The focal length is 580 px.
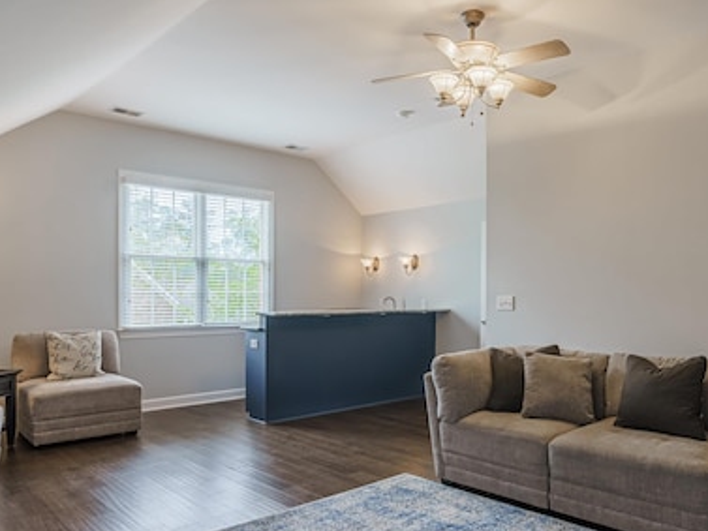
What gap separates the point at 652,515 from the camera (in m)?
2.75

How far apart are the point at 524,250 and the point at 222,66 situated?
9.46 ft

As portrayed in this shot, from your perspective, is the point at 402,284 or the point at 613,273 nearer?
the point at 613,273

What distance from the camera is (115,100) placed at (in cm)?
583

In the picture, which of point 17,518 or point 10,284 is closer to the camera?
point 17,518

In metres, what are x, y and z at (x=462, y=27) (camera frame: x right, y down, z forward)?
(0.73, -1.57, 3.92)

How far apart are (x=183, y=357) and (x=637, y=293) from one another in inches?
193

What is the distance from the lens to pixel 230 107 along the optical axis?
5.94 meters

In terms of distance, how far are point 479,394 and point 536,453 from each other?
626mm

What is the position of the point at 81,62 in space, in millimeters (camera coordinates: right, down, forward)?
(-1655, -1233, 3855)

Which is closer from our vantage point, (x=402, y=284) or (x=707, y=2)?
(x=707, y=2)

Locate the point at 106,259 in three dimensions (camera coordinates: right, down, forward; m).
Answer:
(-2.56, -0.04, 6.37)

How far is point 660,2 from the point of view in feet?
11.5

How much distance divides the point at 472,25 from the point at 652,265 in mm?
2109

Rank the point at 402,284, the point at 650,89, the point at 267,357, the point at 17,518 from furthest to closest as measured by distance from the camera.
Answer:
1. the point at 402,284
2. the point at 267,357
3. the point at 650,89
4. the point at 17,518

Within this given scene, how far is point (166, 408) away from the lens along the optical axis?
6558 millimetres

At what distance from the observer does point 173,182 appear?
685 cm

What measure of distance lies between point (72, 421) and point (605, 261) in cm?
451

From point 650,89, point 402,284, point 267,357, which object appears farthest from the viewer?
point 402,284

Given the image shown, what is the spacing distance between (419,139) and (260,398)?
3.35m

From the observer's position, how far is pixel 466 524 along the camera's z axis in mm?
3052

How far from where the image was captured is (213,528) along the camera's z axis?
315cm

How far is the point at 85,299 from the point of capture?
20.4 ft
